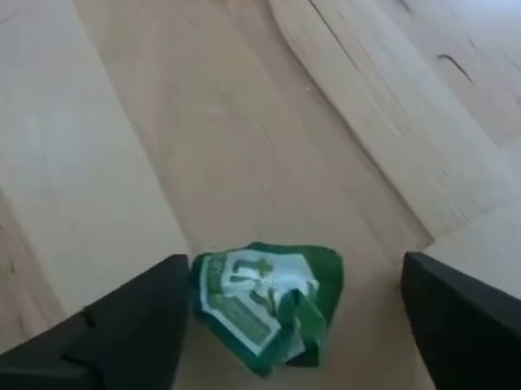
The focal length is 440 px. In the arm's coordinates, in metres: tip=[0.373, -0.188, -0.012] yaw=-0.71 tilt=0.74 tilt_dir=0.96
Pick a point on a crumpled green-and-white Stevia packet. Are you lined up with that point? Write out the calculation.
Crumpled green-and-white Stevia packet: at (267, 303)
Going straight down, the gripper lands at: (307, 279)
Error right in the picture ≈ -0.008 m
Error up in the picture ≈ -0.009 m
Picture right, in the arm's axes = (cos(yaw), sin(yaw)) = (cos(-0.71), sin(-0.71)) = (0.758, -0.652)
Picture up, in the arm's axes = (-sin(yaw), cos(yaw)) = (0.652, 0.758)
Move = error right × picture right + error up × picture up = -0.008 × (0.758, -0.652) + (-0.009) × (0.652, 0.758) = (-0.012, -0.002) m
Target = tip + move = (0.373, -0.188) + (-0.012, -0.002) = (0.361, -0.190) m
Length of the move = √((-0.012)² + (-0.002)²) = 0.012 m
Lined up (within 0.02 m)? 0.012 < 0.02, so yes
